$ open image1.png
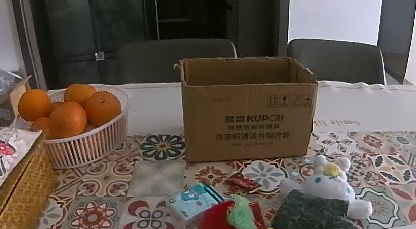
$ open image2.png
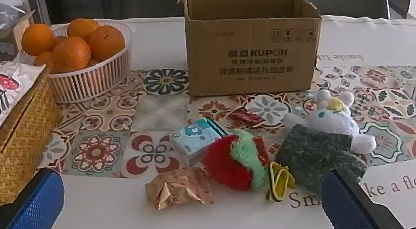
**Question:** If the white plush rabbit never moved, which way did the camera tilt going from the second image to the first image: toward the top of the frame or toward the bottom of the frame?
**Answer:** Toward the top of the frame

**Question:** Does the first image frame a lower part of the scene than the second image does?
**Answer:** No

